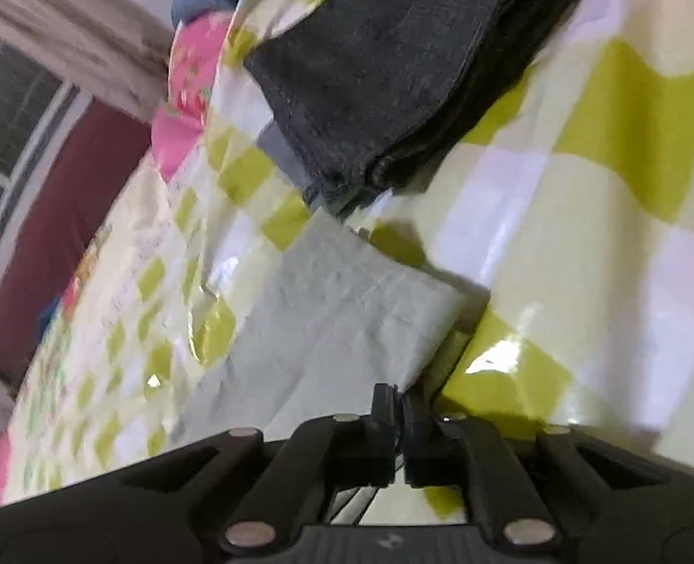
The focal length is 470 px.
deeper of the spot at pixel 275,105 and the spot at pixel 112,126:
the spot at pixel 112,126
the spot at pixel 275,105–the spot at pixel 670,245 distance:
26 cm
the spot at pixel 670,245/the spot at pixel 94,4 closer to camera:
the spot at pixel 670,245
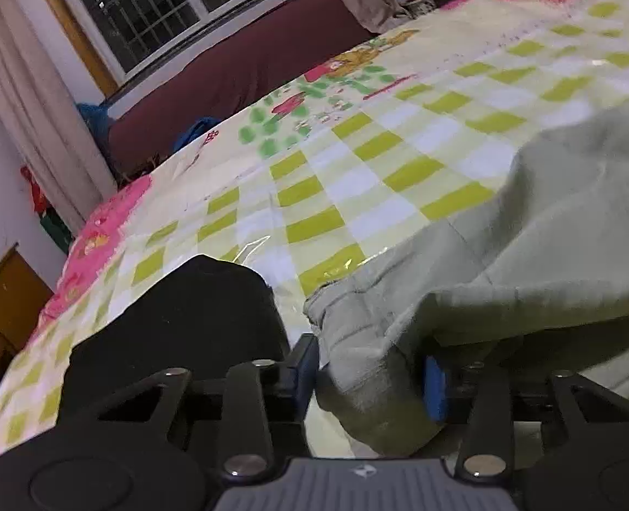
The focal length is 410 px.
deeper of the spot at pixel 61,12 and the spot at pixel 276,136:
the spot at pixel 61,12
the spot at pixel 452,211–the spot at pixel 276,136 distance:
51 cm
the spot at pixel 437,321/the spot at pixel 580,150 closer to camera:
the spot at pixel 437,321
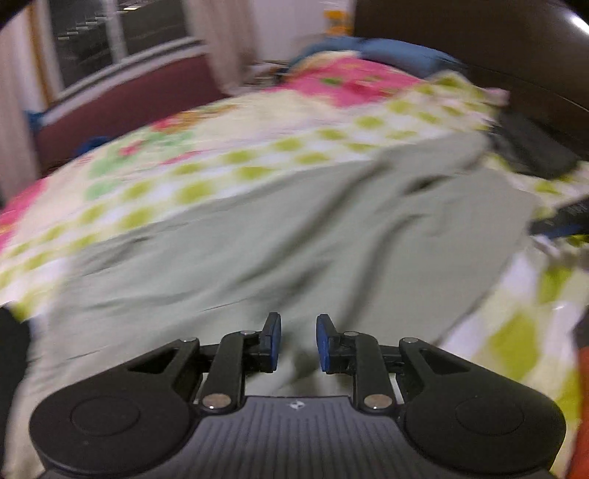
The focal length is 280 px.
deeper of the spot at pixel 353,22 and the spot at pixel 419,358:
the spot at pixel 353,22
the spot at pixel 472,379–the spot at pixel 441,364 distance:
2 cm
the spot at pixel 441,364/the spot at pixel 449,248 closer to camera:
the spot at pixel 441,364
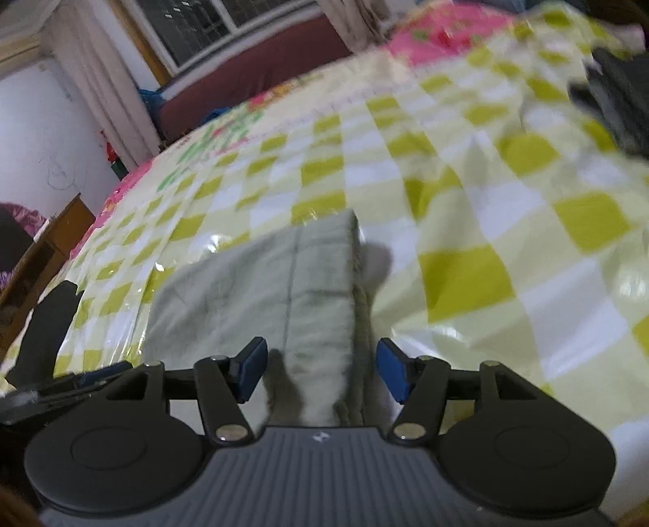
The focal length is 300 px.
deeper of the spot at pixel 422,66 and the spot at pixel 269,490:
the spot at pixel 422,66
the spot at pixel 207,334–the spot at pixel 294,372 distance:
8 cm
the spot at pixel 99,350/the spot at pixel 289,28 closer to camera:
the spot at pixel 99,350
